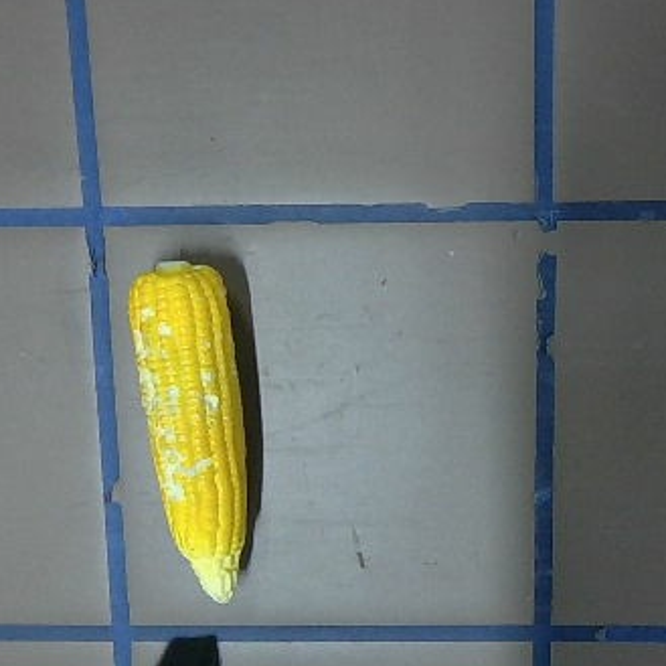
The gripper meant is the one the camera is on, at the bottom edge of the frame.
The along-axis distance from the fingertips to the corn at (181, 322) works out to 0.30 meters.
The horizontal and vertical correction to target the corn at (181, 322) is 0.13 meters left and 0.02 meters up.
